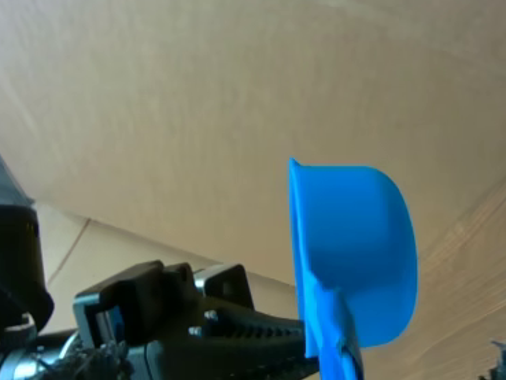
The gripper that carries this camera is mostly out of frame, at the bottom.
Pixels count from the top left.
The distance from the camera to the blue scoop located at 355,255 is 173 mm.
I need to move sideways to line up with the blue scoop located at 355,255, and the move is 18 mm to the right.
